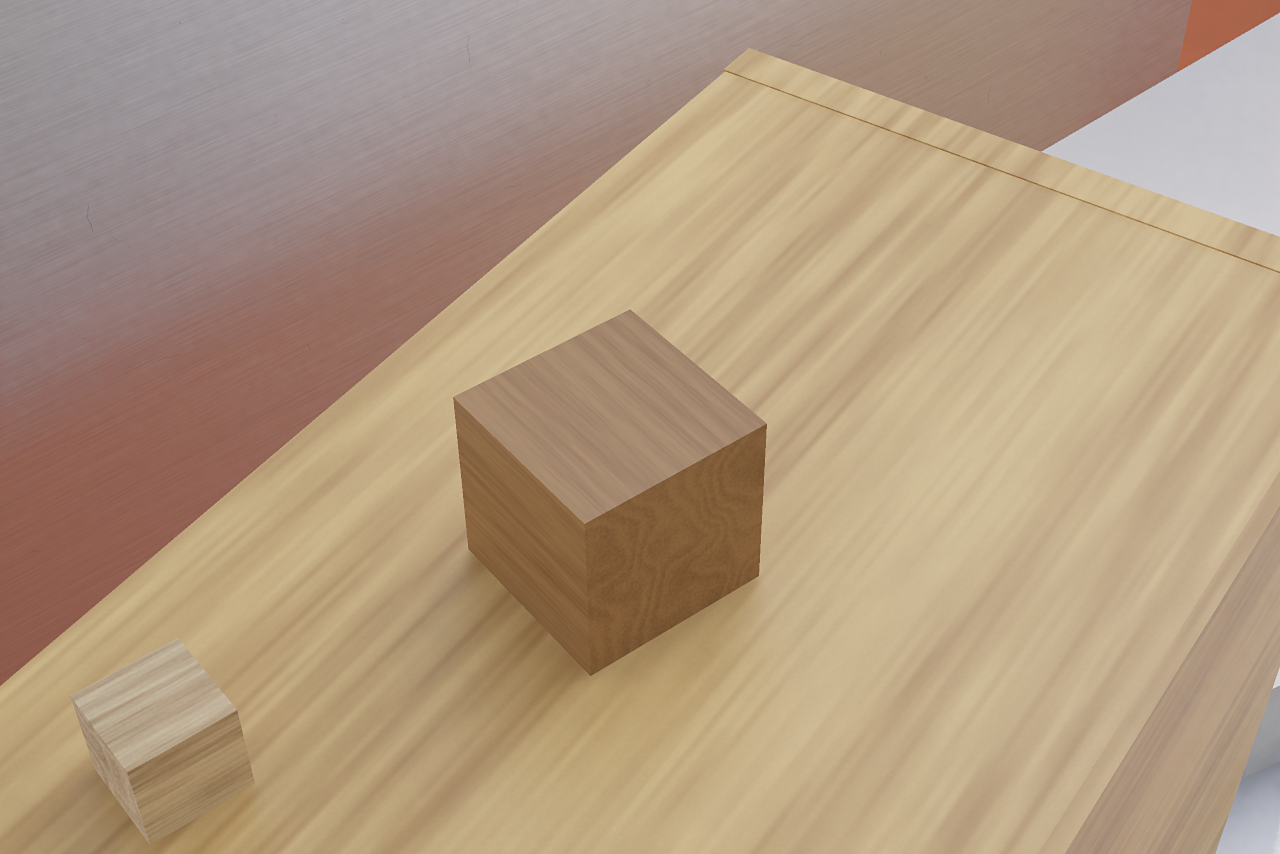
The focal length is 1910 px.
(1) So how far away from us is the block seen at 164,739 in this picture?
A) 34.8 centimeters
B) 66.0 centimeters
Solution: A)
(2) How far from the camera would you say the cube seen at 611,487 is?
A) 13.8 centimeters
B) 36.4 centimeters
C) 22.4 centimeters
D) 59.1 centimeters
Solution: B)
(3) Find the real distance, not the image one, between the spot at pixel 364,41 and the block seen at 164,739.
A) 17.0 centimeters
B) 31.1 centimeters
C) 57.0 centimeters
Solution: C)
(4) Could you estimate how far the spot at pixel 1225,308 is from the camera?
A) 187.1 centimeters
B) 93.8 centimeters
C) 47.0 centimeters
D) 373.4 centimeters
Solution: C)
(5) what is distance of the spot at pixel 364,41 to the camera
A) 278.1 centimeters
B) 127.9 centimeters
C) 86.8 centimeters
D) 188.6 centimeters
Solution: C)
